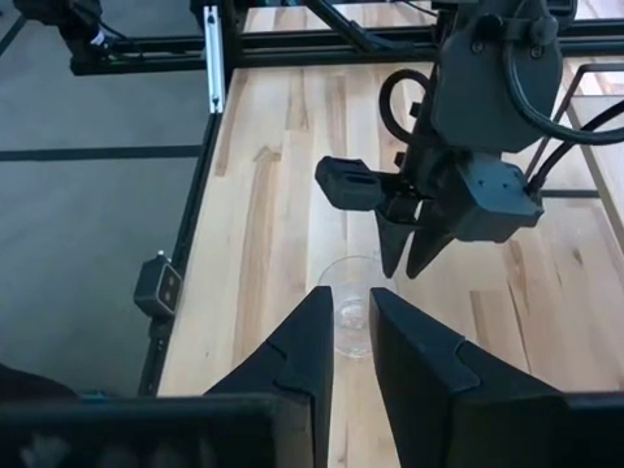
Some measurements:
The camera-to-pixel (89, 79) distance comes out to 2.220 m.
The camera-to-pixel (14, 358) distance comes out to 1.416 m.
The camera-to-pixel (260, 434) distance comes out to 0.035 m.
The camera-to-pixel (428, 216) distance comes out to 0.330 m.
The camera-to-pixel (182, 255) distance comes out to 0.506 m.
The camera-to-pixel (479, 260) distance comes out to 0.472 m.
